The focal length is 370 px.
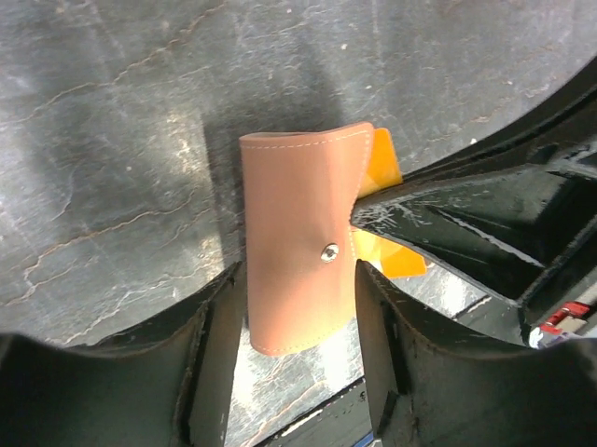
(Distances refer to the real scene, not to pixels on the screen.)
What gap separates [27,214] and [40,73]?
4.8cm

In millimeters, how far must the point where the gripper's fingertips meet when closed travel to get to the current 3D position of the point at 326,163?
45

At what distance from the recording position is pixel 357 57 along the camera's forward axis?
18.7 cm

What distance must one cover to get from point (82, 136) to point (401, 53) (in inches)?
6.52

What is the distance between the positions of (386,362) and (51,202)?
12.5 cm

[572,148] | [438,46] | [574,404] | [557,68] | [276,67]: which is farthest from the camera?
[557,68]

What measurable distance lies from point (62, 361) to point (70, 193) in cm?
11.1

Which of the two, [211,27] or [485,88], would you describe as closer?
[211,27]

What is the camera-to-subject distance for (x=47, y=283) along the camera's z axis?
0.136m

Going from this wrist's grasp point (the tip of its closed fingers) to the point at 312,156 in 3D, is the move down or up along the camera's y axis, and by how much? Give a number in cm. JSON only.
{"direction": "up", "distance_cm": 4.5}

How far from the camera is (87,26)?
0.400 feet

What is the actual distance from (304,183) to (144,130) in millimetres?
65

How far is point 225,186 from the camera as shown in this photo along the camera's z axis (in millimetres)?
166

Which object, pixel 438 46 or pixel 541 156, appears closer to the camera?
pixel 541 156

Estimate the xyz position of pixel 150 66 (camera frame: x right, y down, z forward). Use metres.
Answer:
(-0.057, -0.059, 0.136)

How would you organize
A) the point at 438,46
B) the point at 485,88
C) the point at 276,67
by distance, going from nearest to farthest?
the point at 276,67, the point at 438,46, the point at 485,88

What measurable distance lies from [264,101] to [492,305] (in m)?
0.307

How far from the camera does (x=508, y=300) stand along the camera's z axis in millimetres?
150

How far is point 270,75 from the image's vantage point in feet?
0.536

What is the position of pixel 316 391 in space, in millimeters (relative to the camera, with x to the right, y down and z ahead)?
(8, 112, 243)

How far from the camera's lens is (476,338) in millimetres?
75

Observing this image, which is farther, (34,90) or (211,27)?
(211,27)

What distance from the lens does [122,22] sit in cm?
12.7

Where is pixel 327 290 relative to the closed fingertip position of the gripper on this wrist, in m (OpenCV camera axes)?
(0.013, 0.011, 0.020)

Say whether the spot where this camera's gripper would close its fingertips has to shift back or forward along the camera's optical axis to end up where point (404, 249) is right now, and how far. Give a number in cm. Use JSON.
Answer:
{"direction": "forward", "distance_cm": 3.1}

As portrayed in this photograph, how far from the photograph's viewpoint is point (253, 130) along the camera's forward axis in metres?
0.166

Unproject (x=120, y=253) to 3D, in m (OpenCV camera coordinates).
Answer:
(-0.075, 0.012, 0.148)
